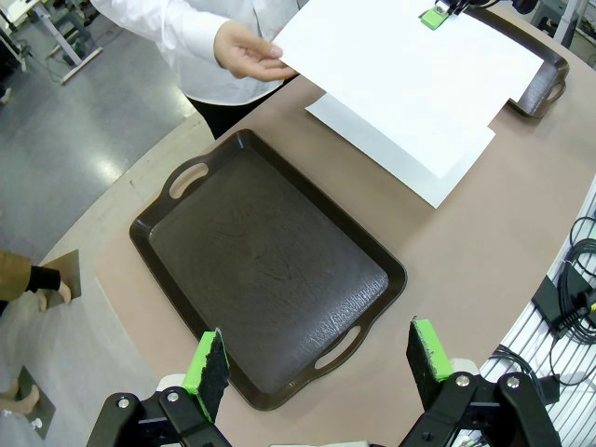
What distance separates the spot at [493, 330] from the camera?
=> Maybe 43.0 cm.
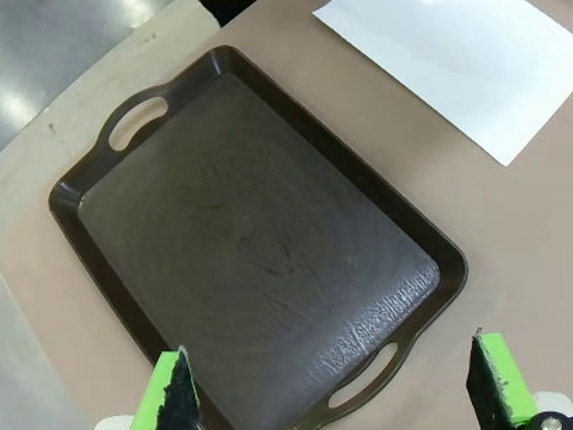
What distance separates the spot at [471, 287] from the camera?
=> Maybe 47.1 cm.
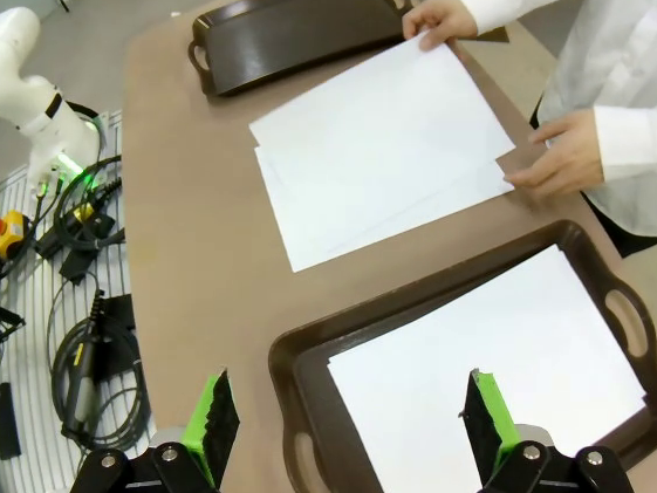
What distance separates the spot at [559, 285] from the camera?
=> Maybe 43.1 cm.
